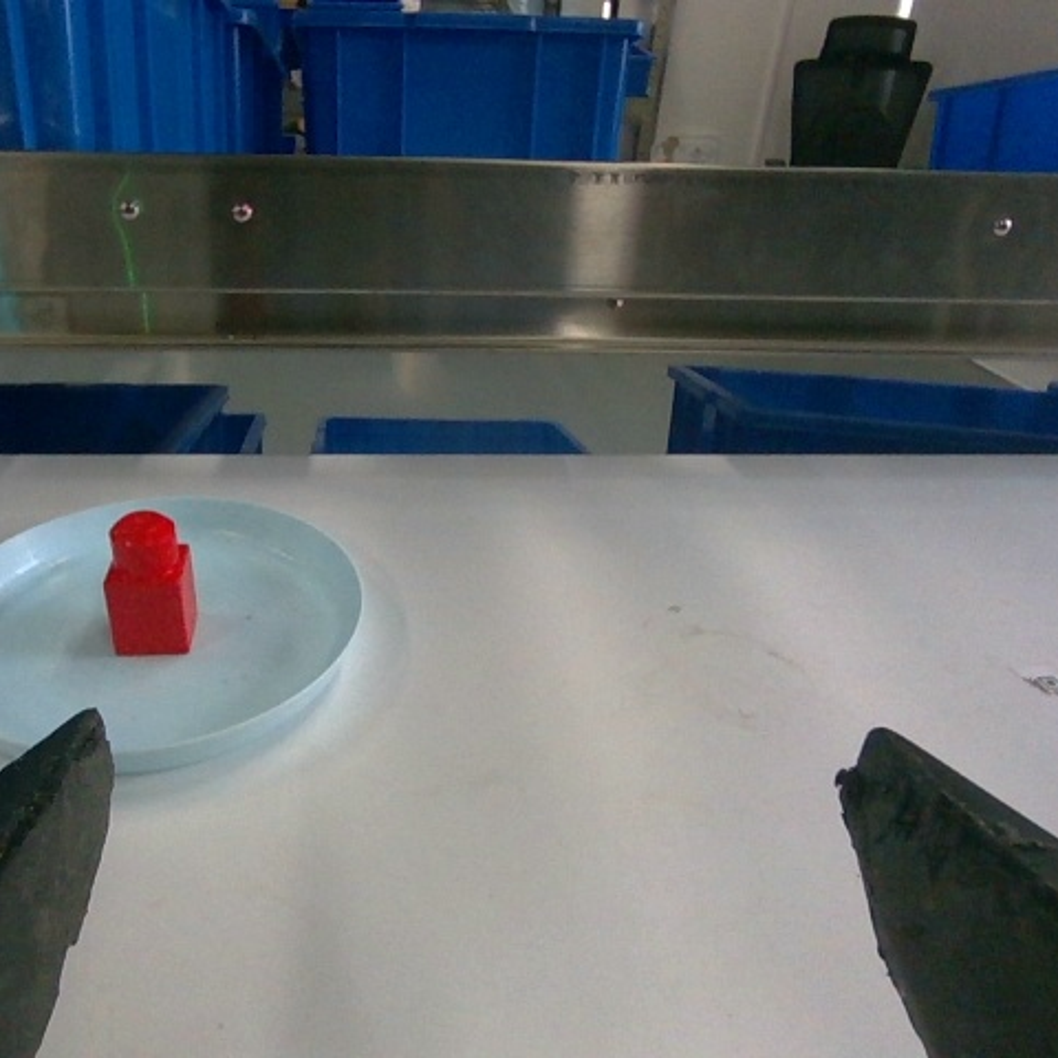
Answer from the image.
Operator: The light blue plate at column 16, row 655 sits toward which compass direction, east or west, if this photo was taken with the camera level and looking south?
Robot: east
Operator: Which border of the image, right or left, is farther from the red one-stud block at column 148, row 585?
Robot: right
